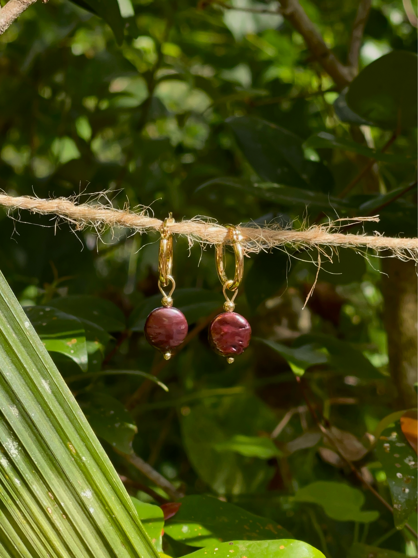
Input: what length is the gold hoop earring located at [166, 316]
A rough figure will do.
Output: approximately 0.05 m
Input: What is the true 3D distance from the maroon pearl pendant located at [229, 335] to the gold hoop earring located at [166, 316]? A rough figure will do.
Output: approximately 0.02 m
